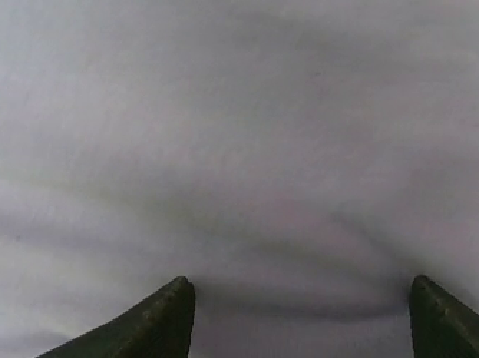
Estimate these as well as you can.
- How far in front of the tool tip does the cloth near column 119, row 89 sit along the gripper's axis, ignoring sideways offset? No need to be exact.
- about 4 cm
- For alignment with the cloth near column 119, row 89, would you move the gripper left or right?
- left
